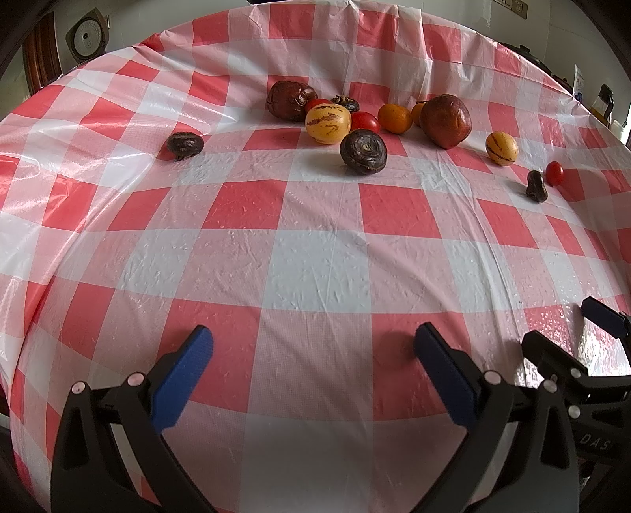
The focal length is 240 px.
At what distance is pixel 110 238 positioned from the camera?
15.7 cm

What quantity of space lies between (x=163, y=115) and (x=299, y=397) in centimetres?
31.0

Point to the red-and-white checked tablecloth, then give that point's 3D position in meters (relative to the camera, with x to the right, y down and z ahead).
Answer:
(315, 272), at (0.000, 0.007, 0.137)

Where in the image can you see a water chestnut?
(363, 151)

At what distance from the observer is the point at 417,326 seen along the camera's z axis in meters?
0.116

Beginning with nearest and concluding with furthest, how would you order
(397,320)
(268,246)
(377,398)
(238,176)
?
(377,398) < (397,320) < (268,246) < (238,176)

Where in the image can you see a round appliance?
(88, 38)

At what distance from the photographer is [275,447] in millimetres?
82

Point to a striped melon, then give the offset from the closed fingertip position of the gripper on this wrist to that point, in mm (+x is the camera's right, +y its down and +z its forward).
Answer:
(327, 123), offset (11, -159, 66)

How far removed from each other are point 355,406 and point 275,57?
362mm

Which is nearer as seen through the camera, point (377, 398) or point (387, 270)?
point (377, 398)

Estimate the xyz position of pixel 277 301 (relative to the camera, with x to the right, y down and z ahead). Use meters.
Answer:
(-0.020, 0.022, 0.126)

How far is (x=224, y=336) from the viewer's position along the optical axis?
11.4 centimetres

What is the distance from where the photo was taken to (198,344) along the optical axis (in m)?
0.094

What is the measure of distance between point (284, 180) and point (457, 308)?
156 mm

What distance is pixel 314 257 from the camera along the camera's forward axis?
5.62 inches

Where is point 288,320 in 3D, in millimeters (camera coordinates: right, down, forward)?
(-13, 31, 120)

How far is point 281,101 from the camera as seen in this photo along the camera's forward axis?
23.9cm

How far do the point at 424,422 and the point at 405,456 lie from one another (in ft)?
0.061

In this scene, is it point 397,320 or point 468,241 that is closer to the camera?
point 397,320

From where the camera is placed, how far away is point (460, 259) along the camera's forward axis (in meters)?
0.141
